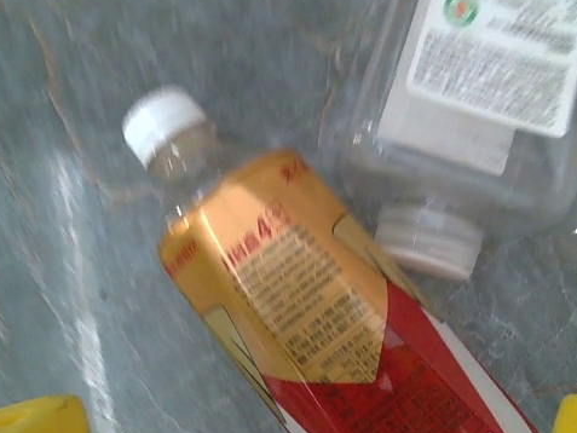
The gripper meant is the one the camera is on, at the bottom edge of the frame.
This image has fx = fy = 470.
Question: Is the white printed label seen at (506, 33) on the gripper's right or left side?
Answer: Right.

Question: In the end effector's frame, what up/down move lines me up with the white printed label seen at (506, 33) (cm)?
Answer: 6.6 centimeters up.

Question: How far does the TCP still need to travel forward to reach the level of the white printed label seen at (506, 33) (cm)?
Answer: ~11.7 centimeters.

